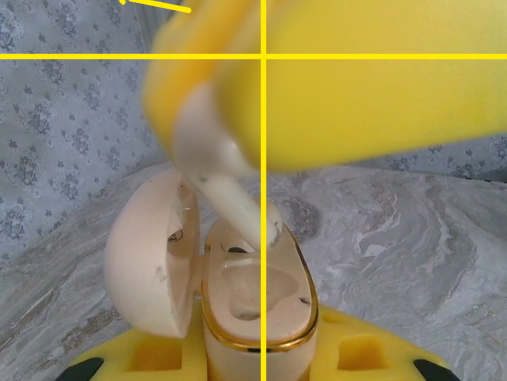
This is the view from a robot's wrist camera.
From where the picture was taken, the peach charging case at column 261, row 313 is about 6 cm away.
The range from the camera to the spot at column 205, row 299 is 6 cm.
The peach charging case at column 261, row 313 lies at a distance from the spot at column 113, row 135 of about 70 cm.
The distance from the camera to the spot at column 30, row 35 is 51 cm.
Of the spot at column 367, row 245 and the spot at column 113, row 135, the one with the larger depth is the spot at column 113, row 135.
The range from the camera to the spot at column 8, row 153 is 50 cm.
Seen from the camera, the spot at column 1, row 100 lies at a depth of 48 cm.
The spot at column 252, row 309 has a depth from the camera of 6 cm.
